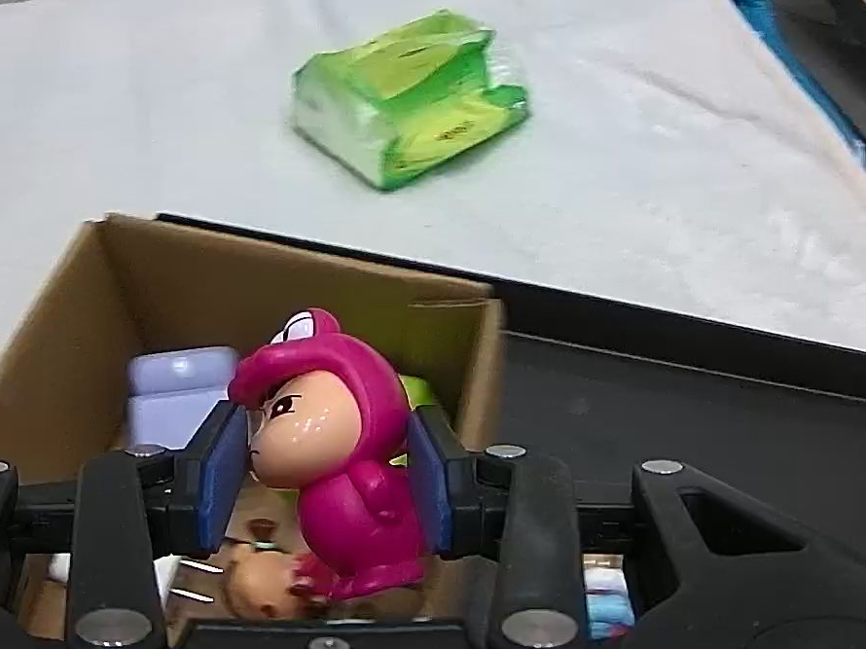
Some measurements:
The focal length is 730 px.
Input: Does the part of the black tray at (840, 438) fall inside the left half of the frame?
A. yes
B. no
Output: B.
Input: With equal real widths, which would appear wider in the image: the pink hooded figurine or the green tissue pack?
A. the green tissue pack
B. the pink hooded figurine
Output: B.
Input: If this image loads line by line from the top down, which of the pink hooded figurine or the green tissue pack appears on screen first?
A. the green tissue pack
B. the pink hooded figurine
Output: A.
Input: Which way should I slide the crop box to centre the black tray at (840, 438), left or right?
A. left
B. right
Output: B.
